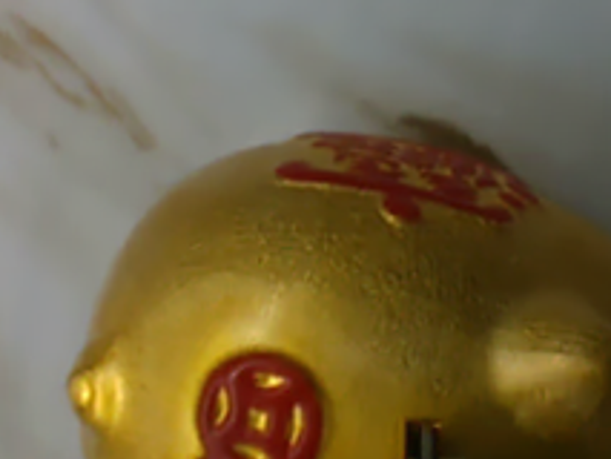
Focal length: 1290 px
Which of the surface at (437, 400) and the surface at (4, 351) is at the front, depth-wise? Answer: the surface at (437, 400)
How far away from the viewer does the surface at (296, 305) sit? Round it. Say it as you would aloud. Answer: twenty-nine centimetres
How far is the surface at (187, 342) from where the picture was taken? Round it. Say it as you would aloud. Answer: twenty-nine centimetres
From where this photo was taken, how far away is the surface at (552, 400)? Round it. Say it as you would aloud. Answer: twenty-eight centimetres
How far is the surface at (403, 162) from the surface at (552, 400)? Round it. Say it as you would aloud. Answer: seven centimetres
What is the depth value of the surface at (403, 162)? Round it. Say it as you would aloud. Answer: thirty-two centimetres
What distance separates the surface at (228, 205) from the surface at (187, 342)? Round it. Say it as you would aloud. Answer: three centimetres
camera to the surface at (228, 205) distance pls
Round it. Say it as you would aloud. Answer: thirty-one centimetres
